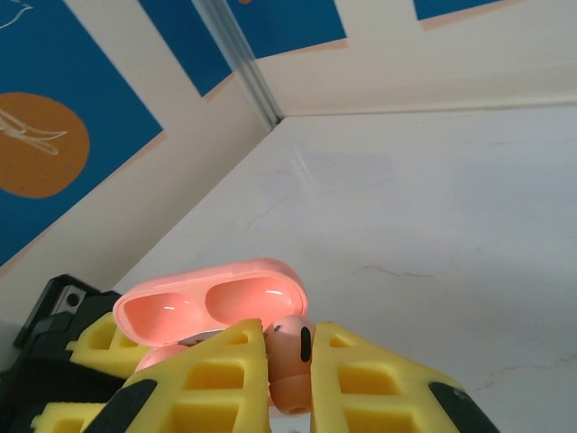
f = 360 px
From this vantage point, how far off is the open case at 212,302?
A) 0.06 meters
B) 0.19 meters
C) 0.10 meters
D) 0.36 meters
C
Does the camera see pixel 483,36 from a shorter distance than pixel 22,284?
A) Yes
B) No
A
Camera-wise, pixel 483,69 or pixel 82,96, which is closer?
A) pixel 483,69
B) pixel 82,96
A
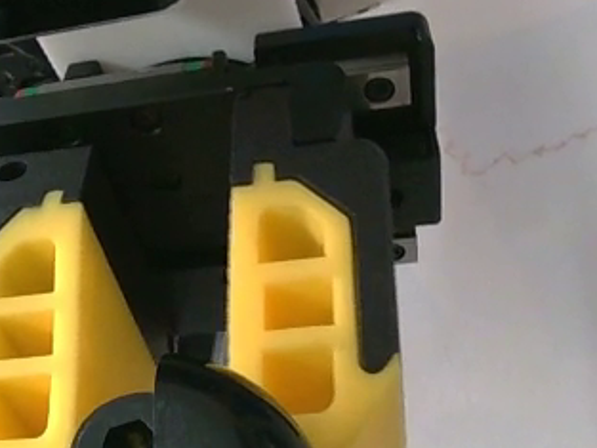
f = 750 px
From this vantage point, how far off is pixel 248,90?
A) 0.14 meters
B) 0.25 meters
A
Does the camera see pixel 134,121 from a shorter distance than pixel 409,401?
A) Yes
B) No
A
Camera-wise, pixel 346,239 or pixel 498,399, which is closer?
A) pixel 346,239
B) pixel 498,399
A
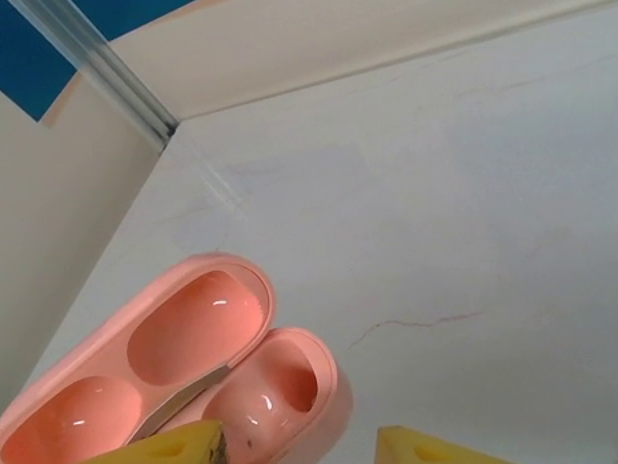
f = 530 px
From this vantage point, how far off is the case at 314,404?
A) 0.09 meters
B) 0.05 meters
A
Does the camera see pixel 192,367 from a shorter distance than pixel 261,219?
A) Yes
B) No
A
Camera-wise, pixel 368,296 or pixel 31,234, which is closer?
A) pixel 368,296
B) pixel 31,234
A
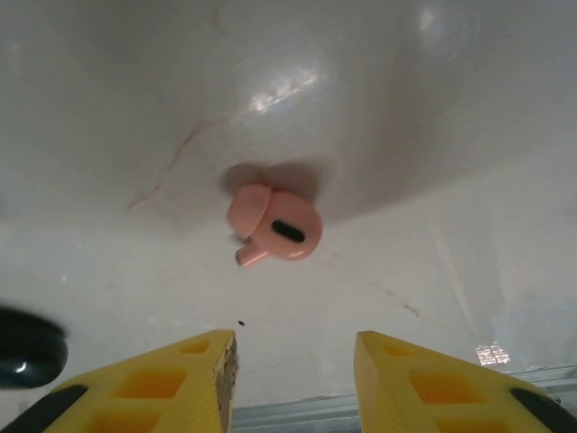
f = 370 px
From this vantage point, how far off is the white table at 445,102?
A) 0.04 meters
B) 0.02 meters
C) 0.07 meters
C
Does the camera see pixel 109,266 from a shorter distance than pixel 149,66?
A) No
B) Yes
A
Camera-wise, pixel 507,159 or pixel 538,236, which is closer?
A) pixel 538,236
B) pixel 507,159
B
